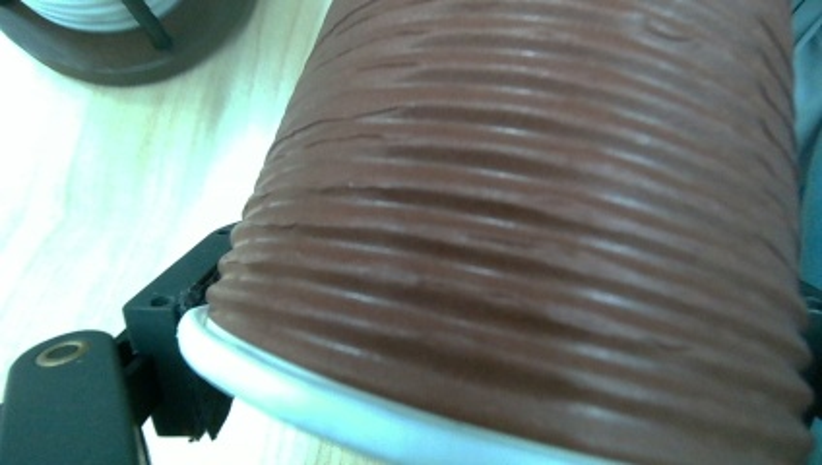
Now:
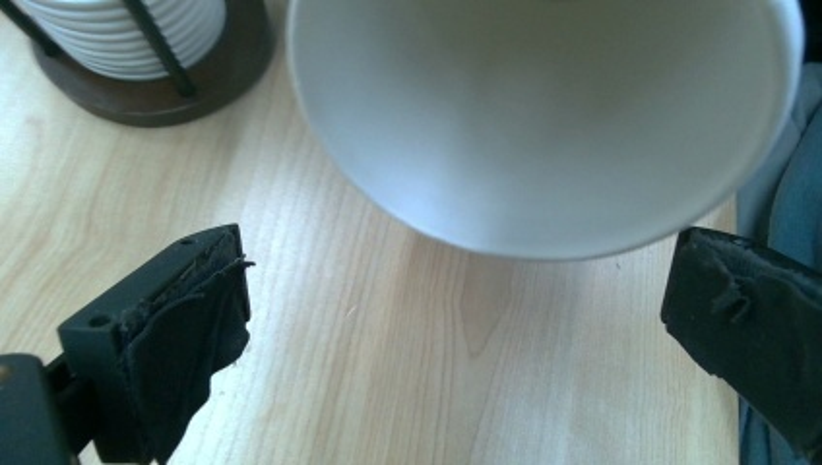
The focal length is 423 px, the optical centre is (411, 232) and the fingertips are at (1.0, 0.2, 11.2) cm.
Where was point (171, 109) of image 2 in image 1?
[146, 65]
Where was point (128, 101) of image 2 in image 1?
[97, 57]
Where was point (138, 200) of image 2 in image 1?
[120, 169]
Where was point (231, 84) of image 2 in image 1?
[212, 33]
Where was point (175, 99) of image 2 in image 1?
[150, 53]
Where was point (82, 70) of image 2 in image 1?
[41, 21]
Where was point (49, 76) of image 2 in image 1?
[4, 30]
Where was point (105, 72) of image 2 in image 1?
[67, 23]
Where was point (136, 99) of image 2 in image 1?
[106, 54]
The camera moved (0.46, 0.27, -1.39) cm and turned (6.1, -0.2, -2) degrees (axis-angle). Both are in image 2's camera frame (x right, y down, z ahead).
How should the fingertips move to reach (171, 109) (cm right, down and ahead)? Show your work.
In image 1: (146, 65)
Lens distortion: small
Without the rotation = (146, 65) rotated by (-6.1, 0.2, 2) degrees = (163, 107)
Parallax in x = 163 − 171 = -8 px, too small to triangulate
Estimated depth ≈ 19.3 cm
Right of the camera ≈ -11.1 cm
Down from the camera ≈ -5.7 cm
From the fingertips = (right, down, depth) − fingertips = (-11.1, -5.7, 19.3) − (1.0, 0.2, 11.2) = (-12.1, -5.9, 8.1) cm
Would closing now pinch that exact spot? no
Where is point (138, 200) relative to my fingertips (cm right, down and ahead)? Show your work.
In image 1: (120, 169)
Lens distortion: small
Without the rotation = (120, 169) rotated by (-6.1, 0.2, 2) degrees = (127, 205)
Parallax in x = 127 − 138 = -11 px
Pixels from centre = 127 − 411 = -284 px
Depth = (focal length × move right − pixels from centre × move ahead) ÷ parallax = (423 × 0.46 − (-284) × (-1.39)) ÷ (-11) = (194.58 − 394.76) ÷ (-11) = -200.18 ÷ (-11) = 18.2 cm
Right of the camera ≈ -11.9 cm
Down from the camera ≈ -1.4 cm
From the fingertips = (right, down, depth) − fingertips = (-11.9, -1.4, 18.2) − (1.0, 0.2, 11.2) = (-12.9, -1.6, 7.0) cm
Would closing now pinch that exact spot? no
